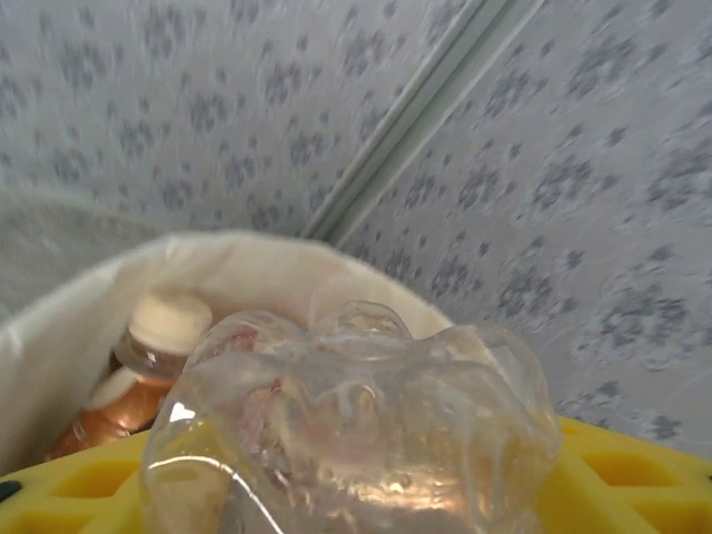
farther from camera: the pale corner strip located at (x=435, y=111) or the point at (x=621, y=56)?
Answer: The pale corner strip located at (x=435, y=111).
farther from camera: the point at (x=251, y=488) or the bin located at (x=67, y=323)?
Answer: The bin located at (x=67, y=323).
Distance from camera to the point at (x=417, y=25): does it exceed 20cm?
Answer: Yep.
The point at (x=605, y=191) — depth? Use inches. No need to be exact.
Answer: 11in.
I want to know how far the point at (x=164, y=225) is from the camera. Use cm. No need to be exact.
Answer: 55cm.
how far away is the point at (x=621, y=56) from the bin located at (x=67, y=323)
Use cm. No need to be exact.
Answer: 36cm.
